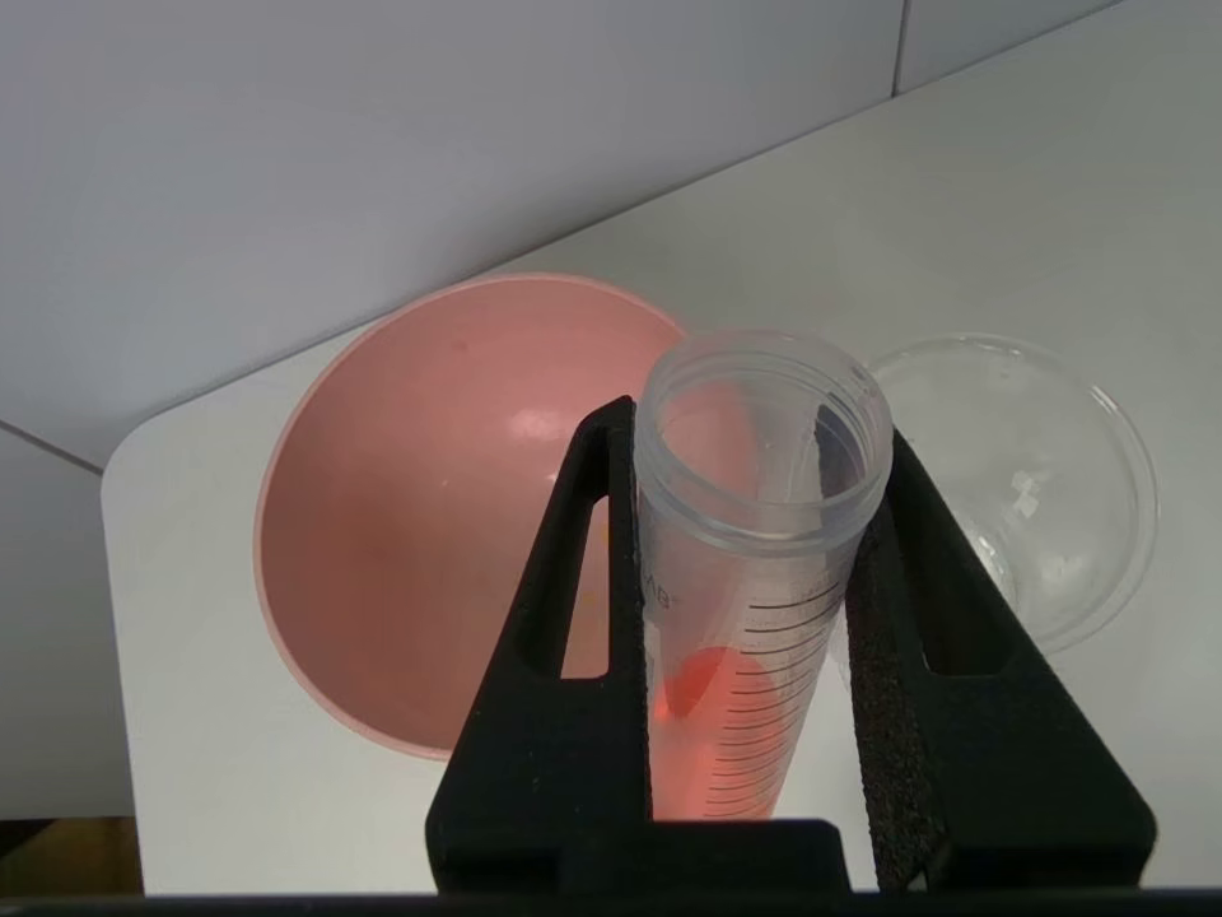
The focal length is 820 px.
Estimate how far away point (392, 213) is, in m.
0.316
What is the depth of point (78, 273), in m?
0.281
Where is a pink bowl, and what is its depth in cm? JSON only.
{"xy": [423, 443], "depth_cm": 29.0}
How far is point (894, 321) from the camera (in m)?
0.328
